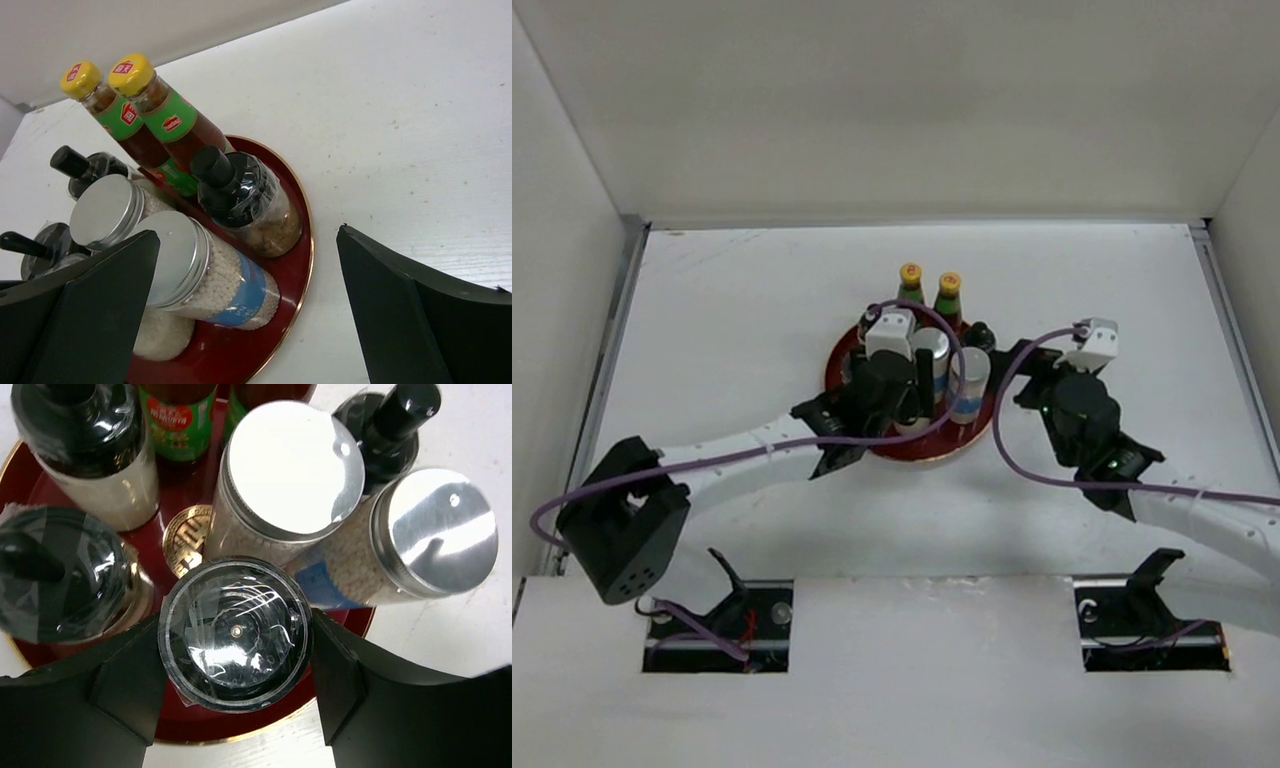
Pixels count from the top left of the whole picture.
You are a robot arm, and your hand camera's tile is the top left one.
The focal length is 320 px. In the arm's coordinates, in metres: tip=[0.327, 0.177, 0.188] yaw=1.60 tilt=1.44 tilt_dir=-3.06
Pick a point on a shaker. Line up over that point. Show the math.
Shaker: pixel (223, 279)
Where the gripper would land: (327, 307)
Offset right in the picture ≈ -0.040 m
Offset up in the picture ≈ -0.002 m
Picture right, in the arm's axes = (cos(yaw), sin(yaw)) = (cos(1.60), sin(1.60)) = (-0.029, 1.000)
Picture up, in the arm's axes = (-sin(yaw), cos(yaw)) = (-1.000, -0.029)
Move = offset right × picture right + offset up × picture up = -0.040 × (-0.029, 1.000) + (-0.002) × (-1.000, -0.029) = (0.003, -0.040) m
New position = tip + move = (0.327, 0.177) + (0.003, -0.040) = (0.330, 0.137) m
Distance to move = √(0.003² + (-0.040)²) = 0.040 m
Already lined up (within 0.02 m)? 0.040 ≥ 0.02, so no
